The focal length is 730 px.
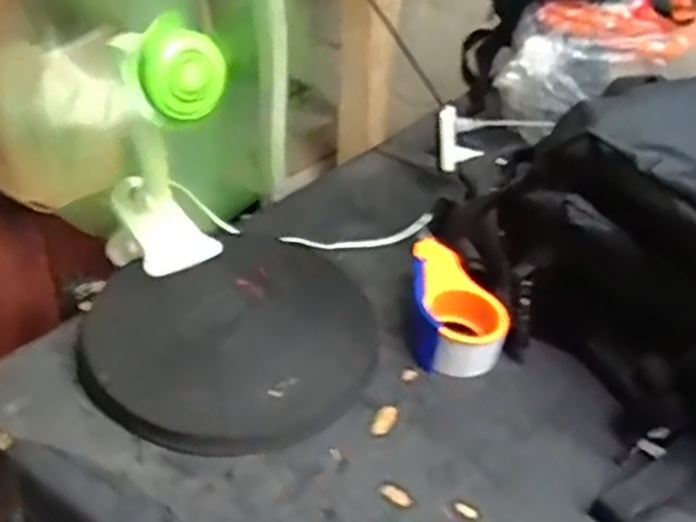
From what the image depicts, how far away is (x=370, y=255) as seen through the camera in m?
0.869

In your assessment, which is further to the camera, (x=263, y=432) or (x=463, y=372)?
(x=463, y=372)

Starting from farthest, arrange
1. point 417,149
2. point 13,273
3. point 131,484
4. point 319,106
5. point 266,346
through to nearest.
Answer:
point 319,106
point 13,273
point 417,149
point 266,346
point 131,484

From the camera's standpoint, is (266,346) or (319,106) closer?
(266,346)

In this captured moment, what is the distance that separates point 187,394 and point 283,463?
0.106 metres

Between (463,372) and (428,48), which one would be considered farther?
(428,48)

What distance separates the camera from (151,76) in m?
0.612

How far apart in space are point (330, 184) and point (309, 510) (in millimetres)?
475

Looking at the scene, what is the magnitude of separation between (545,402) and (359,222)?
1.192ft

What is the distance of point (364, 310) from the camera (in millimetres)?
763

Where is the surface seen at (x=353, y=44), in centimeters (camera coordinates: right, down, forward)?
(0.9, -36.2, 122.2)

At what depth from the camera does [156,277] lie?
744mm

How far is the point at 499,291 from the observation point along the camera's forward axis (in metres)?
0.715

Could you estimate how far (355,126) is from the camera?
1.320 metres

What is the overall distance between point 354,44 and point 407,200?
1.252 feet

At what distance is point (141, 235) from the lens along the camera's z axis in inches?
29.93

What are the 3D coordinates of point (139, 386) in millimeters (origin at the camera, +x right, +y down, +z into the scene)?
(-182, 109, 638)

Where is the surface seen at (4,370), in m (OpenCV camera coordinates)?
(-0.312, 0.100, 0.663)

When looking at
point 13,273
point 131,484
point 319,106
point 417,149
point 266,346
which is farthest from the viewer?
point 319,106

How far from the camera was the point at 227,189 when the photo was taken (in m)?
1.509

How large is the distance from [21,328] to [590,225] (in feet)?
3.754

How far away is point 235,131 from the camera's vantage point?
4.726 ft

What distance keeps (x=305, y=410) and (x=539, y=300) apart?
26.6cm
